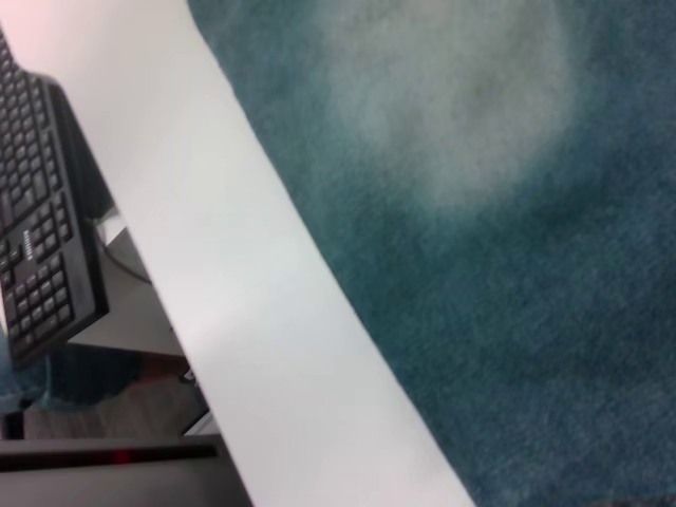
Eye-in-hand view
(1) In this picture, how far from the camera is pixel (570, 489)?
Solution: Its depth is about 197 mm.
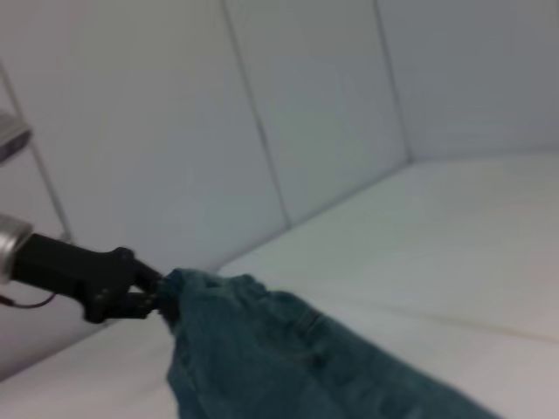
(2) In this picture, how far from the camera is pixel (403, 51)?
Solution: Its depth is about 1125 mm.
